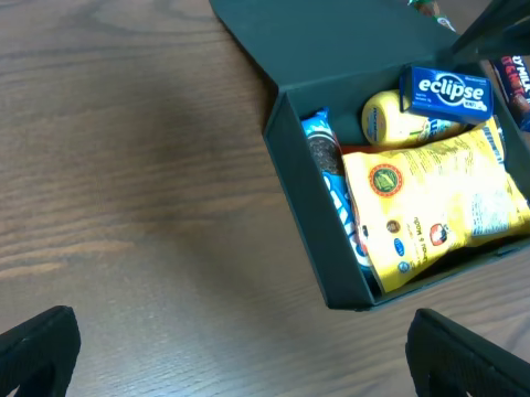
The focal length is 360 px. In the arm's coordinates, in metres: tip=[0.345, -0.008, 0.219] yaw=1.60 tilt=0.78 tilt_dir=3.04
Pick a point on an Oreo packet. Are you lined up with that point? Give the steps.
Oreo packet: pixel (324, 148)
Going straight down, the gripper lands at: (205, 319)
Offset right in the picture ≈ 0.097 m
Offset up in the picture ≈ 0.146 m
Picture right, in the arm's axes = (cos(yaw), sin(yaw)) = (cos(1.60), sin(1.60)) = (-0.029, 1.000)
Picture up, in the arm's axes = (-sin(yaw), cos(yaw)) = (-1.000, -0.029)
Move = offset right × picture right + offset up × picture up = 0.097 × (-0.029, 1.000) + 0.146 × (-1.000, -0.029) = (-0.149, 0.093) m
Target = tip + move = (0.345, -0.008) + (-0.149, 0.093) = (0.196, 0.085) m
Length of the move = √((-0.149)² + 0.093²) = 0.176 m
Lined up (within 0.02 m)? 0.176 ≥ 0.02, so no
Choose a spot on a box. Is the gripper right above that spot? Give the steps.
Box: pixel (331, 49)
Going straight down, the gripper lands at: (205, 319)
Offset right in the picture ≈ 0.106 m
Offset up in the picture ≈ 0.242 m
Picture right, in the arm's axes = (cos(yaw), sin(yaw)) = (cos(1.60), sin(1.60)) = (-0.029, 1.000)
Picture up, in the arm's axes = (-sin(yaw), cos(yaw)) = (-1.000, -0.029)
Move = offset right × picture right + offset up × picture up = 0.106 × (-0.029, 1.000) + 0.242 × (-1.000, -0.029) = (-0.245, 0.099) m
Target = tip + move = (0.345, -0.008) + (-0.245, 0.099) = (0.100, 0.091) m
Length of the move = √((-0.245)² + 0.099²) = 0.264 m
Lined up (within 0.02 m)? 0.264 ≥ 0.02, so no
